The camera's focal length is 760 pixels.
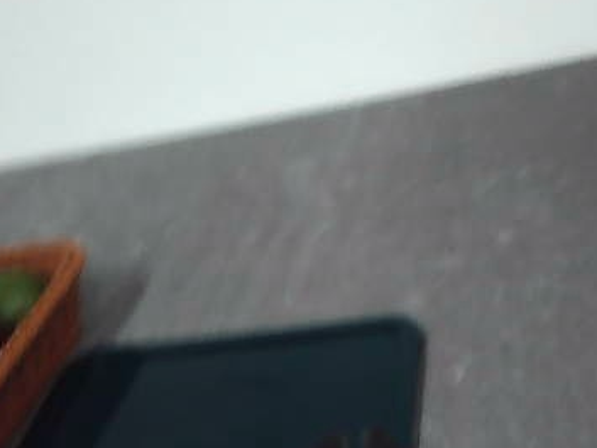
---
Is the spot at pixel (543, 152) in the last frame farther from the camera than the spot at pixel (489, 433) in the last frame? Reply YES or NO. YES
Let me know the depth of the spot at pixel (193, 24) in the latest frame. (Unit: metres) About 0.79 m.
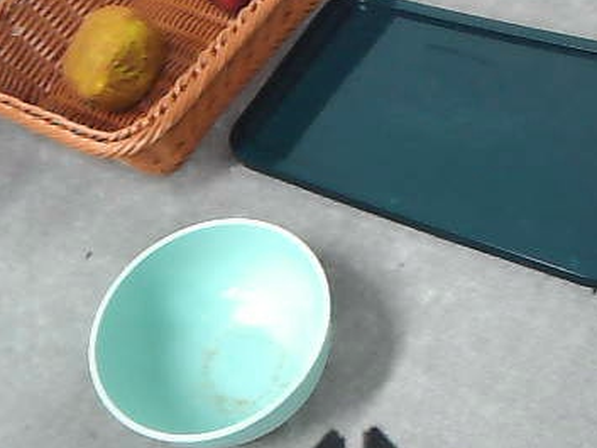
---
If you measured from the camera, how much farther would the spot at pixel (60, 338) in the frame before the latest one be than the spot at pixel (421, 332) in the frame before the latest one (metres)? The spot at pixel (60, 338) in the frame before the latest one is 0.08 m farther back.
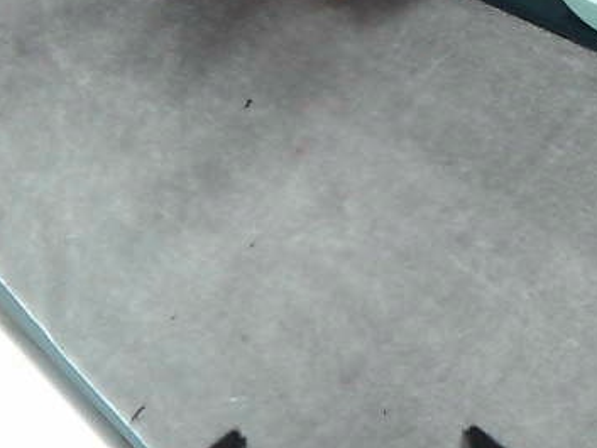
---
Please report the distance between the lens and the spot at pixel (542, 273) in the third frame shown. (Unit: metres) 0.29 m.
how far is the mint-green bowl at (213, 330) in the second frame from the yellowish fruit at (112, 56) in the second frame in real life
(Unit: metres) roughly 0.19 m
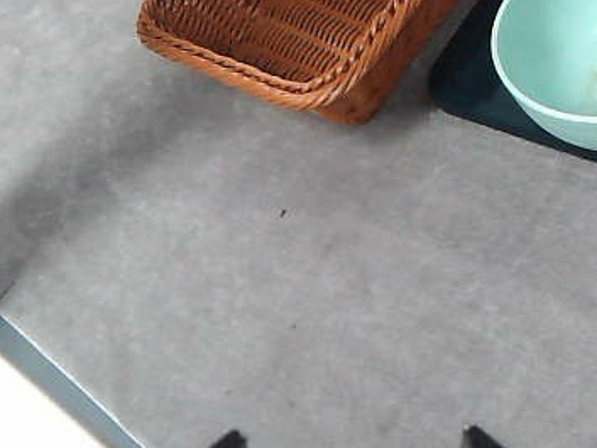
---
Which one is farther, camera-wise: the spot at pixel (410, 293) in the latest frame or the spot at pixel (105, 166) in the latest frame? The spot at pixel (105, 166) in the latest frame, I'd say.
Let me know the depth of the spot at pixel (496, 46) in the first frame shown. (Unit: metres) The spot at pixel (496, 46) in the first frame shown sits about 0.74 m away.
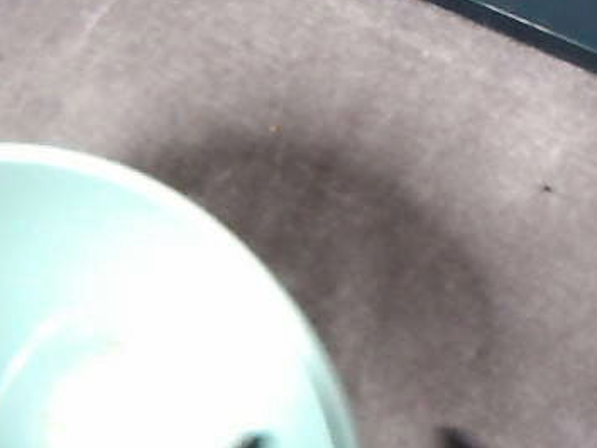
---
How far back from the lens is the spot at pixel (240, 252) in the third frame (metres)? It's about 0.35 m away.
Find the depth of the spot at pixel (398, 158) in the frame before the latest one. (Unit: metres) Its depth is about 0.44 m.
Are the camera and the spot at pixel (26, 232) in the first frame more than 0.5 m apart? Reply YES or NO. YES
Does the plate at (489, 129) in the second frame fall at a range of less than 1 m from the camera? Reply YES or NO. YES
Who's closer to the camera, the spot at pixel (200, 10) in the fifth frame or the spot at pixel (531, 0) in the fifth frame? The closer one is the spot at pixel (531, 0) in the fifth frame.
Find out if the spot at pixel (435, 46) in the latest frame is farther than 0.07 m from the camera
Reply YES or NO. YES
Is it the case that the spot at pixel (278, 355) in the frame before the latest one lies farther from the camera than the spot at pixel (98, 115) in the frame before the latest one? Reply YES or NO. NO
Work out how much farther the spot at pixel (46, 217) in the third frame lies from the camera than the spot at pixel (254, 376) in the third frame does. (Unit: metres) Depth difference is 0.09 m.
